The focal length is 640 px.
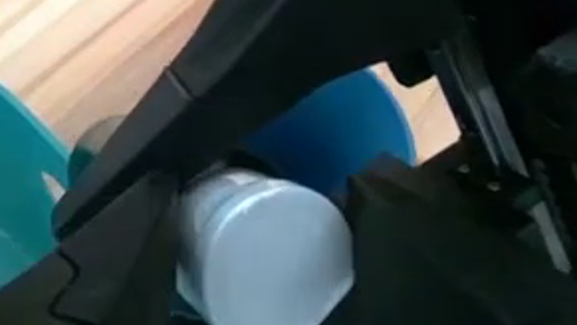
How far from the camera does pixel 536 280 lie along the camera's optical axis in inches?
2.83

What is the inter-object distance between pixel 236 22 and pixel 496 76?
49 mm

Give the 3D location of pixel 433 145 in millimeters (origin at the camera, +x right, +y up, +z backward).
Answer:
(78, 10, -367)

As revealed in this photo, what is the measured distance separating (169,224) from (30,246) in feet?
0.709

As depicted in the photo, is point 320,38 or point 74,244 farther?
point 320,38

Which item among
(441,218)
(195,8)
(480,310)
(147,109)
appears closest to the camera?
(480,310)

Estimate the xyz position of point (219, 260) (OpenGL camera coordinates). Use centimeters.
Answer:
(-1.1, -1.5, -9.8)

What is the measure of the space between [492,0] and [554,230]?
5.0 centimetres

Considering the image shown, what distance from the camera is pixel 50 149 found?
19.8cm

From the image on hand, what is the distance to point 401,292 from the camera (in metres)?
0.087

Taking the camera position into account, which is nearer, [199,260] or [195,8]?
[199,260]

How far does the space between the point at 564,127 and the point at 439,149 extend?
10.00 inches

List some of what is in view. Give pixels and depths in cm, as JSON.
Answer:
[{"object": "small white-capped paint bottle", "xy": [262, 254], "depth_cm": 10.1}]

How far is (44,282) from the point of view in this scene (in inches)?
2.65

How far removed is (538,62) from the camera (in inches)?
4.30

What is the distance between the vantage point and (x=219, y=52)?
10.9cm

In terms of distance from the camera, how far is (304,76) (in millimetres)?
104

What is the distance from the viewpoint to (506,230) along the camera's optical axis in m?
0.128
